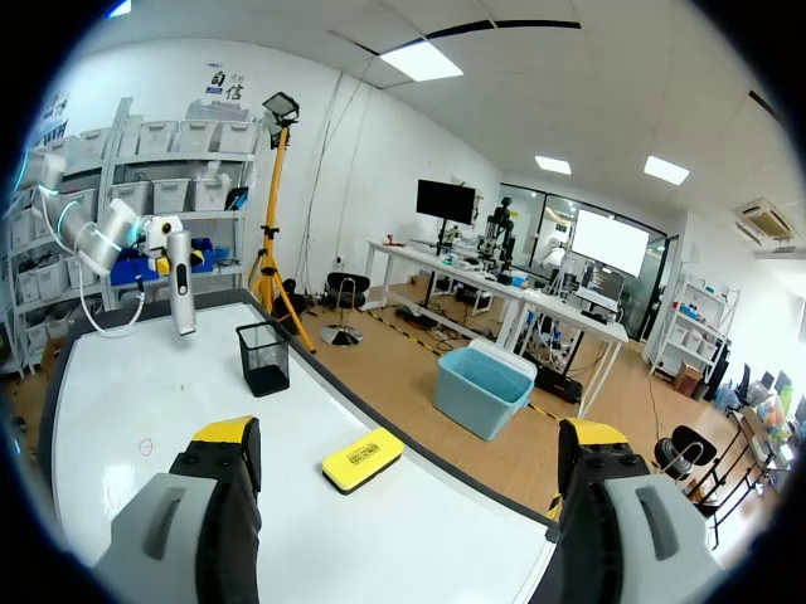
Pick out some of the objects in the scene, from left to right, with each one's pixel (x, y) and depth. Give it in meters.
- white storage bin: [209, 194]; 1.315 m
- white storage bin: [237, 137]; 1.253 m
- black mesh pen holder: [263, 345]; 0.347 m
- yellow whiteboard eraser: [351, 466]; 0.272 m
- black monitor: [454, 203]; 2.337 m
- light blue plastic bin: [476, 390]; 1.326 m
- white projection screen: [613, 243]; 1.492 m
- white long desk: [613, 335]; 1.266 m

